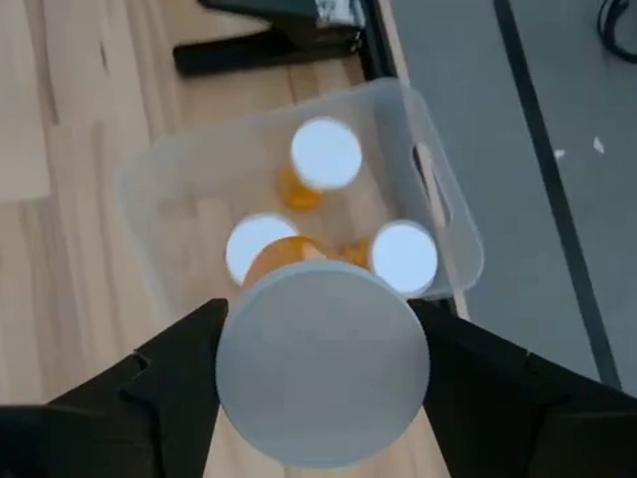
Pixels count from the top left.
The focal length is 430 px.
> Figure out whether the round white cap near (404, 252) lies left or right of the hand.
right
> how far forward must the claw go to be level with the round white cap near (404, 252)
0.150 m
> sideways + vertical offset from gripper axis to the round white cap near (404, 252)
right: 0.063 m, then down: 0.044 m
